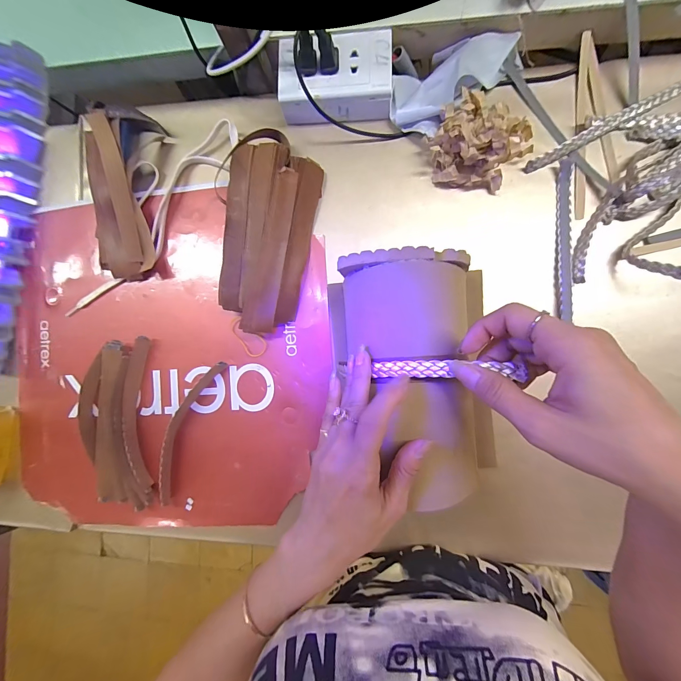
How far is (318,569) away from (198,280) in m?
0.323

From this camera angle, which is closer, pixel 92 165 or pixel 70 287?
pixel 92 165

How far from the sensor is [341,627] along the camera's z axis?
202mm

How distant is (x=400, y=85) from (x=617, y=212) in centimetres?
26.3

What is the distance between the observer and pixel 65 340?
0.405 m

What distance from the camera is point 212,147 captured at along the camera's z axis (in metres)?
0.383

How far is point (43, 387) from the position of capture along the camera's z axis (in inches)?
16.02

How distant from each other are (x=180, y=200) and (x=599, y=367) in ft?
1.437

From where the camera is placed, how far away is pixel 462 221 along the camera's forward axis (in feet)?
1.137

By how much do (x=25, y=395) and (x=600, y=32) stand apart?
30.87 inches

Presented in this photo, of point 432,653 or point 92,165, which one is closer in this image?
point 432,653

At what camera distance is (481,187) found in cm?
34.3

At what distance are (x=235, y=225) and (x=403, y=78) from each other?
243 mm

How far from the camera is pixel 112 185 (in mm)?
351

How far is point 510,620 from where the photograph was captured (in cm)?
19.3

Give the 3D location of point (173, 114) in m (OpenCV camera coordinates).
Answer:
(-0.202, -0.272, 0.377)

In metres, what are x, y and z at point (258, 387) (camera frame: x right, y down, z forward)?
(-0.096, 0.055, 0.367)

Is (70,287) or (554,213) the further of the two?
(70,287)

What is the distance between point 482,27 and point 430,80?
66 mm

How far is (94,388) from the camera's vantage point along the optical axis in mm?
376

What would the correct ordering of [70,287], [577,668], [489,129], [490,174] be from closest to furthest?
[577,668] → [489,129] → [490,174] → [70,287]

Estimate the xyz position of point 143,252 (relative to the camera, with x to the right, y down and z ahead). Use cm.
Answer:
(-23.7, -10.6, 37.6)

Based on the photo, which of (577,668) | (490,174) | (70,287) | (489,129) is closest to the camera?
(577,668)
